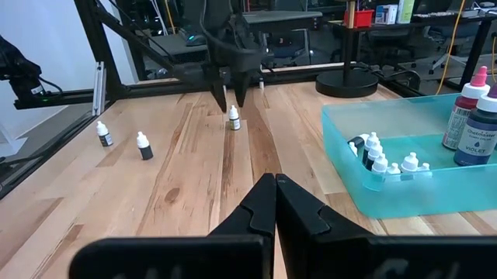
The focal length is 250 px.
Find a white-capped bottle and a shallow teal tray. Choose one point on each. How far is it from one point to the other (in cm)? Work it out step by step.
White-capped bottle: pixel (102, 131), depth ≈ 46.6 cm
Shallow teal tray: pixel (451, 189), depth ≈ 25.7 cm
Difference across the image ≈ 48.7 cm
Depth difference = 46.6 - 25.7 = 20.9 cm
Total distance = sqrt(difference across the image^2 + depth difference^2) = sqrt(48.7^2 + 20.9^2) = 53.0 cm
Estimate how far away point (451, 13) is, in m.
2.060
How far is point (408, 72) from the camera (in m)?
0.625
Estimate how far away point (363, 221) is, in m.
0.273
